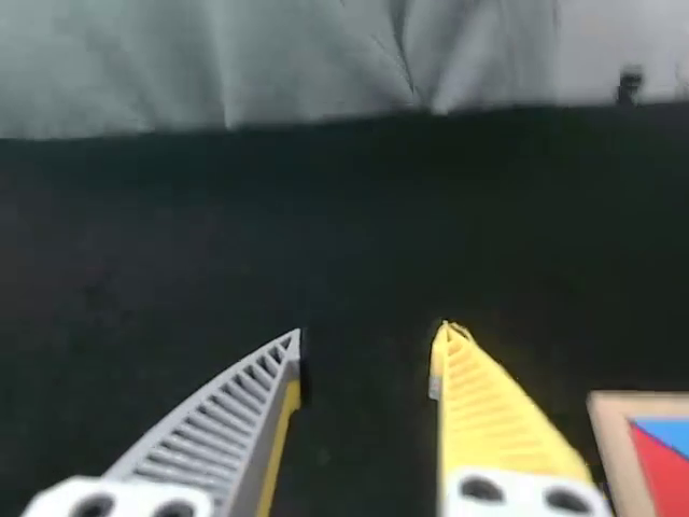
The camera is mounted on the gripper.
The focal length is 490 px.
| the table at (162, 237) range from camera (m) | 0.321 |
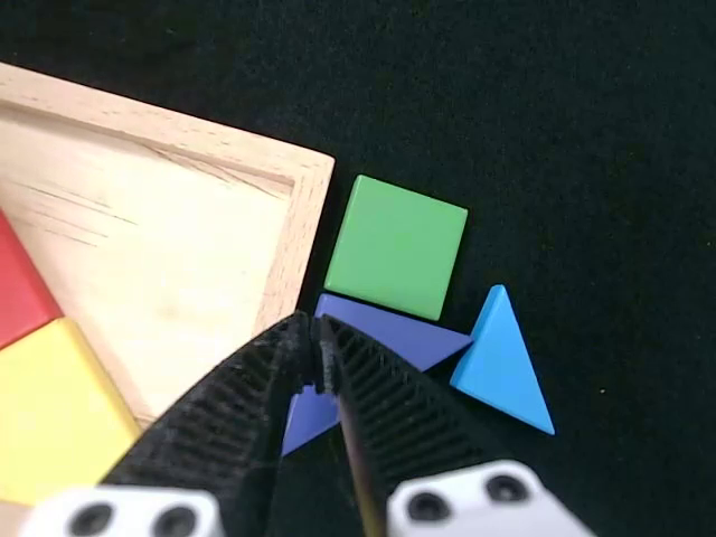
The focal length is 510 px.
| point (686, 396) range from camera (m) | 0.168 |
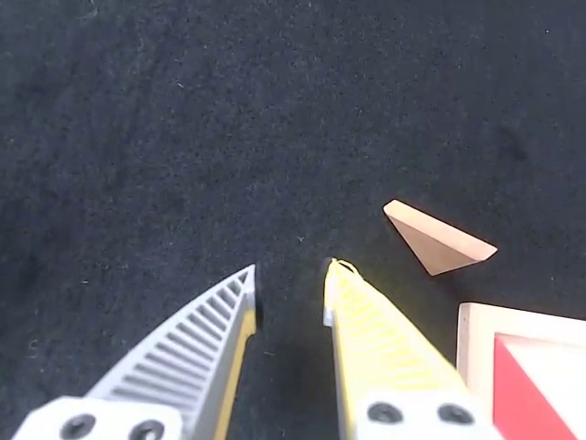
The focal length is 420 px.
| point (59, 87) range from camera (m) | 0.177 |
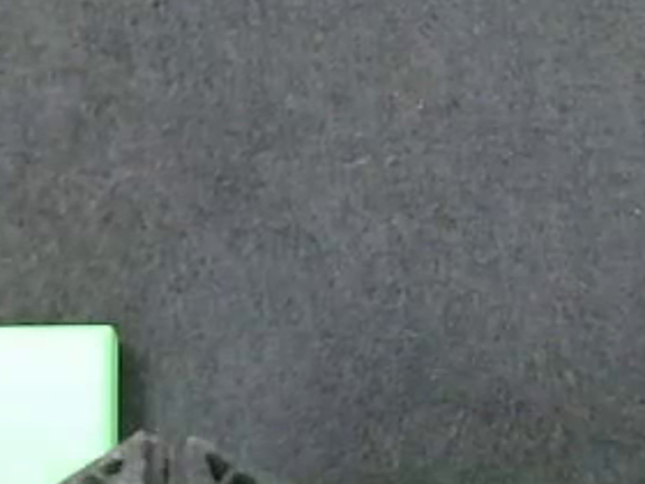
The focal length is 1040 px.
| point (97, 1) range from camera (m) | 0.185 |
